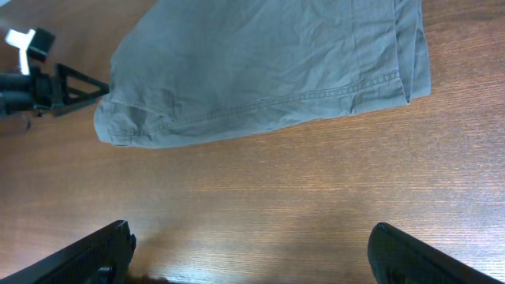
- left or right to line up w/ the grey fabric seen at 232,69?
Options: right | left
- left
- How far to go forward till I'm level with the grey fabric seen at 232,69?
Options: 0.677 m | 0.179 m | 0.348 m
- 0.348 m
